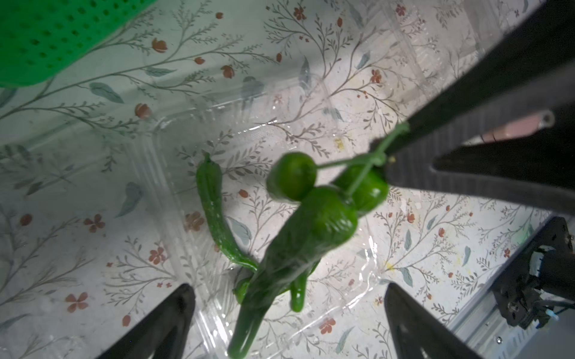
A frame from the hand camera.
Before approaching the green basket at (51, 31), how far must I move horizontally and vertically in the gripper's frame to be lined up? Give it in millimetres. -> You'd move 132mm left and 106mm up.
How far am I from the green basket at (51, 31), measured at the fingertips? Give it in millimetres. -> 185mm, roughly.
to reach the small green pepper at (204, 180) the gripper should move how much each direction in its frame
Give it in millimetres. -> Approximately 64mm left, 16mm up and 78mm forward.
